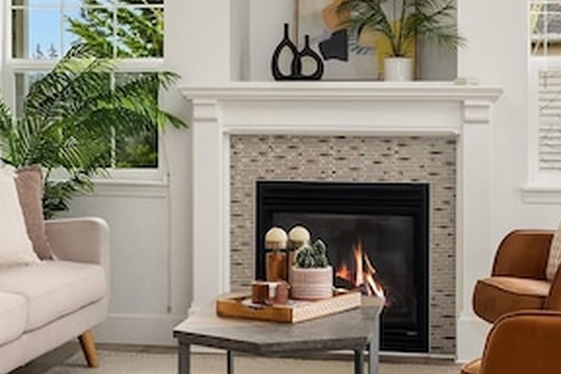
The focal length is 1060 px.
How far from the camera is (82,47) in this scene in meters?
5.45

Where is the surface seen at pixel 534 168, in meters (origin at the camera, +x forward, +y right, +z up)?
(5.14, 1.23, 0.09)

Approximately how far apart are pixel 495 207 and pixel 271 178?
1.10 meters

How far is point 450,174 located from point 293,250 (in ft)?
5.07

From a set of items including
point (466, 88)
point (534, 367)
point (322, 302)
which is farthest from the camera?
point (466, 88)

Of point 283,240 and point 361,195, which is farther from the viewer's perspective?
point 361,195

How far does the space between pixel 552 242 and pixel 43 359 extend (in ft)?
7.81

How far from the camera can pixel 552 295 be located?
3645 millimetres

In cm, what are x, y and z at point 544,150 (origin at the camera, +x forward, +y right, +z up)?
(518, 129, 18)

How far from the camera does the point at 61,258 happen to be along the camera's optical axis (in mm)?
4780

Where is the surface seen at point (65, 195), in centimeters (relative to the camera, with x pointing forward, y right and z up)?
(512, -105, -4)

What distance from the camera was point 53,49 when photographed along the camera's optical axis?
551 cm

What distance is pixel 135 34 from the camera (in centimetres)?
545

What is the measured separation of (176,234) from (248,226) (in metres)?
0.38

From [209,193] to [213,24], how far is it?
846 millimetres

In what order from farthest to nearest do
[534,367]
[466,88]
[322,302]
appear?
[466,88] → [322,302] → [534,367]

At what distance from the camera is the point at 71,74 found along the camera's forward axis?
206 inches

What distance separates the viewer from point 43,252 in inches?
184

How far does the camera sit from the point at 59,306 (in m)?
4.23

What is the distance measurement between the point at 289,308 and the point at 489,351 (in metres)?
1.01

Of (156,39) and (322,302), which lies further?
(156,39)

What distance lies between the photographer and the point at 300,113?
5.17 meters
